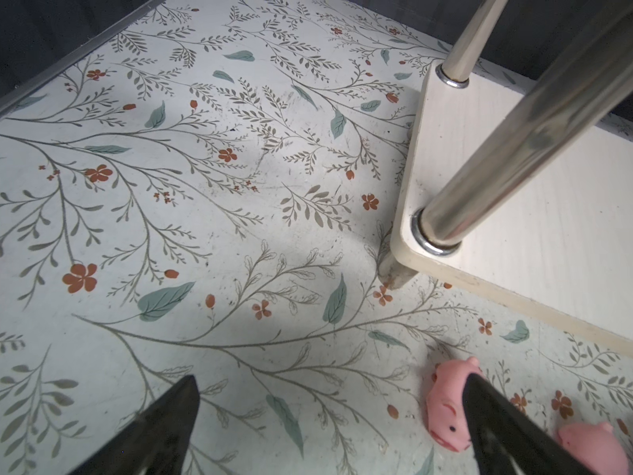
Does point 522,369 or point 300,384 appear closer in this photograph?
point 300,384

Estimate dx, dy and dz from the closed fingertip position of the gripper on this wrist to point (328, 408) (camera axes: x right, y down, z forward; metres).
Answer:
(0.003, 0.045, 0.065)

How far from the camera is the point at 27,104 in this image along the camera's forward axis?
0.22 metres

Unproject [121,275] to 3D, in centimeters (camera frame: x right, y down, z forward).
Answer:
(-12.2, 2.2, 17.5)

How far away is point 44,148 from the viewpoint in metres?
0.21

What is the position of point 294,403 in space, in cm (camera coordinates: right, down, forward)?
(-1.3, 9.1, 15.8)

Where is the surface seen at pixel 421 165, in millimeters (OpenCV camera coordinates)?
(69, -44, 171)

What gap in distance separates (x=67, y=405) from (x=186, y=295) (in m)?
0.07

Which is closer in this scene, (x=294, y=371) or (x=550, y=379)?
(x=294, y=371)

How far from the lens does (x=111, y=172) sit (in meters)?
0.21

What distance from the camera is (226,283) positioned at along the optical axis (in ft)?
0.60

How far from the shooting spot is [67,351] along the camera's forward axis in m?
0.15

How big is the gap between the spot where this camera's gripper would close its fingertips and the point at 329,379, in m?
0.08

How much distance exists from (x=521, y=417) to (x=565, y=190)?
0.19m

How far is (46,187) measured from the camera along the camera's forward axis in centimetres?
19.3

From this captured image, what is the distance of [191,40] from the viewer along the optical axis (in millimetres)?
291

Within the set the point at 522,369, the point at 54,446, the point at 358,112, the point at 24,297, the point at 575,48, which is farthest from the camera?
the point at 358,112

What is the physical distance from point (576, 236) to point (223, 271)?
23.7 centimetres

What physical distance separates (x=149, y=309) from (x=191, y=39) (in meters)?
0.27

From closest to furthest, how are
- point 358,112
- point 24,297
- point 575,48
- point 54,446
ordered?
point 575,48, point 54,446, point 24,297, point 358,112

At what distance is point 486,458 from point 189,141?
25.9cm

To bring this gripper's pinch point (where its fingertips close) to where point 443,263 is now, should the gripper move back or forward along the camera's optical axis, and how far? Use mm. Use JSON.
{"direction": "forward", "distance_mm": 46}

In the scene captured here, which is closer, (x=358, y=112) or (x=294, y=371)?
(x=294, y=371)

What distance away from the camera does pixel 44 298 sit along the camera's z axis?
163 mm

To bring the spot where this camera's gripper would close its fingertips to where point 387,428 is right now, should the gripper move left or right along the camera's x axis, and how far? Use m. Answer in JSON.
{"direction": "right", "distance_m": 0.038}

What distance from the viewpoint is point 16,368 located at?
0.15m

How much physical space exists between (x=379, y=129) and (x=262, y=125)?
0.12 metres
